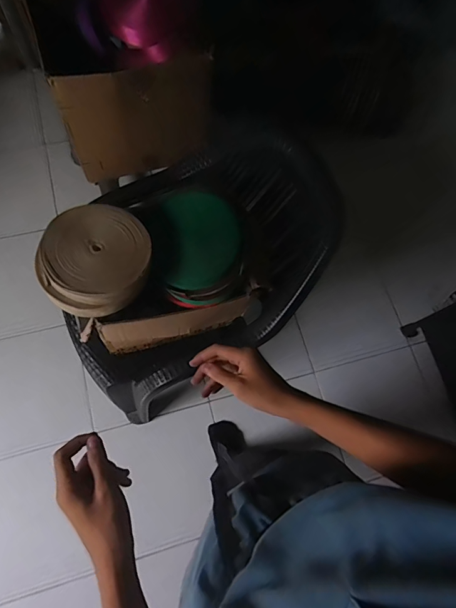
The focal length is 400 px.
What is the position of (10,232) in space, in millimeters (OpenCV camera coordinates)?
(-842, -275, 1550)

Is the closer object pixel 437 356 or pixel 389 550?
pixel 389 550

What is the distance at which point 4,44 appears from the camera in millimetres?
1628

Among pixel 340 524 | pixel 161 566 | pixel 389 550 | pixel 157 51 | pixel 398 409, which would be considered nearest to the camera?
pixel 389 550

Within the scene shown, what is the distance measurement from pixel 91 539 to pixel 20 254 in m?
1.366

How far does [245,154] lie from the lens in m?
1.026

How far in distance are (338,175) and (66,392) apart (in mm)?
1509

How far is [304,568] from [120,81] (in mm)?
898

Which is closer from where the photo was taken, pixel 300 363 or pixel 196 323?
pixel 196 323

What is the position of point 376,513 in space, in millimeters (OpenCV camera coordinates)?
(114, 160, 307)

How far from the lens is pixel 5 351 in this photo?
1.391m

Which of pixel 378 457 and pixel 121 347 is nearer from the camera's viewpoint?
pixel 378 457

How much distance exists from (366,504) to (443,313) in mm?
1243

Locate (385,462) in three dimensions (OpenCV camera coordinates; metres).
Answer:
(0.178, 0.179, 0.452)

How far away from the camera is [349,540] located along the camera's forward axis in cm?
31.2

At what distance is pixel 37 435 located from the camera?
1354mm

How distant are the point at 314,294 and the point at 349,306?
0.471 feet

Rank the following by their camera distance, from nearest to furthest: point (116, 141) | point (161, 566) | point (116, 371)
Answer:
point (116, 141) → point (116, 371) → point (161, 566)

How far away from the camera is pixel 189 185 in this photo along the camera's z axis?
1.127 metres

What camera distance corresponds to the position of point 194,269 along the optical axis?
0.895 metres

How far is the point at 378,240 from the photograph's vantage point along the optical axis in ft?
5.929

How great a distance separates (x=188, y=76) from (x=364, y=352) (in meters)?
1.104

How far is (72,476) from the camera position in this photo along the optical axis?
418 mm
